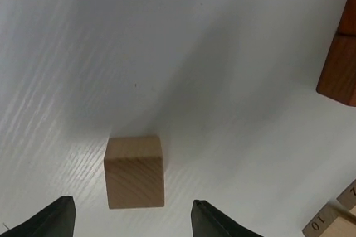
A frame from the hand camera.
Prompt: How broad is the pale tan cube near 134,173?
Response: 2.9 centimeters.

Prompt: distance camera the pale tan cube near 134,173
Response: 16.3 centimeters.

